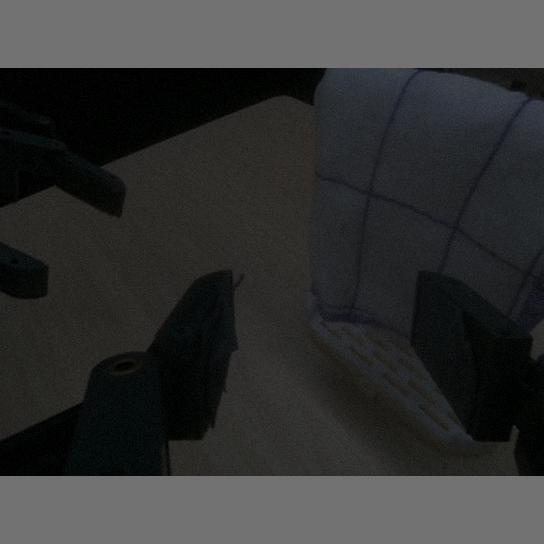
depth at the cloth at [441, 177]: 5.7 inches
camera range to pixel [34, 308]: 13.9 inches
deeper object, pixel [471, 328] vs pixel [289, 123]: pixel [289, 123]
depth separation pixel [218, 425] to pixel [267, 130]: 11.1 inches
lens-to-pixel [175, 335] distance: 2.7 inches
